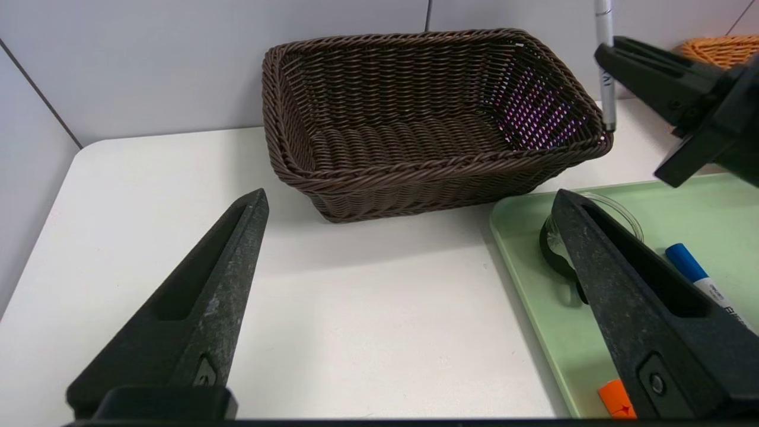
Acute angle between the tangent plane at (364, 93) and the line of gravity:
10 deg
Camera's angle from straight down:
38 deg
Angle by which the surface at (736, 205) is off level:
1 deg
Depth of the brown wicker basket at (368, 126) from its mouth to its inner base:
9.4 cm
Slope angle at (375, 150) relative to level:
1 deg
